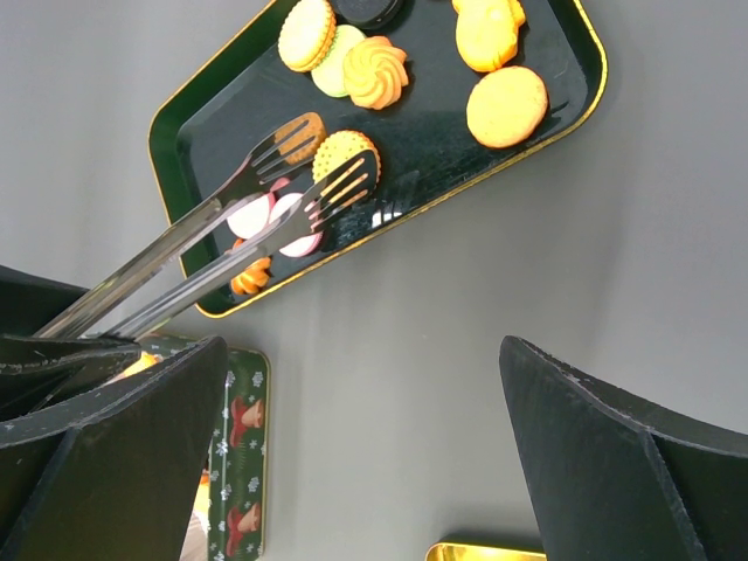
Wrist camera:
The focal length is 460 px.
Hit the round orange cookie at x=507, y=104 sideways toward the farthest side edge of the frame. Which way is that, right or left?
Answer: Left
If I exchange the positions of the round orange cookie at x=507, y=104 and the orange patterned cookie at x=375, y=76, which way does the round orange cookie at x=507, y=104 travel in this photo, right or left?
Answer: Left
